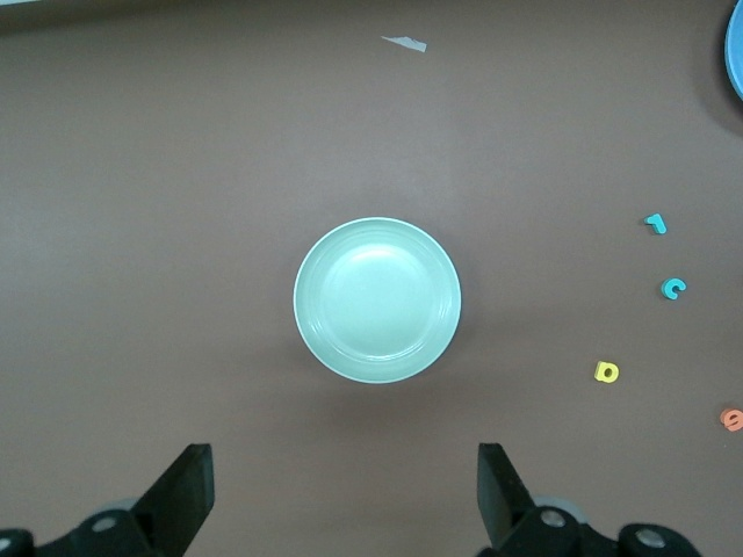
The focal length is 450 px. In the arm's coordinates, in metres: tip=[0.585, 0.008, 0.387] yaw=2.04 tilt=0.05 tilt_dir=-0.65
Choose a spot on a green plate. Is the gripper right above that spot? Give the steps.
Green plate: pixel (377, 295)
Where the gripper would land: (381, 300)
Error right in the image ≈ -0.004 m
Error up in the image ≈ 0.005 m
Image right, in the arm's axes = (cos(yaw), sin(yaw)) = (cos(2.04), sin(2.04)) = (-0.452, 0.892)
Image up, in the arm's axes = (-sin(yaw), cos(yaw)) = (-0.892, -0.452)
Move = error right × image right + error up × image up = -0.004 × (-0.452, 0.892) + 0.005 × (-0.892, -0.452) = (-0.003, -0.006) m
New position = tip + move = (0.585, 0.008) + (-0.003, -0.006) = (0.582, 0.002) m
Distance to move = √((-0.003)² + (-0.006)²) = 0.007 m
Lined up (within 0.02 m)? 0.007 < 0.02, so yes
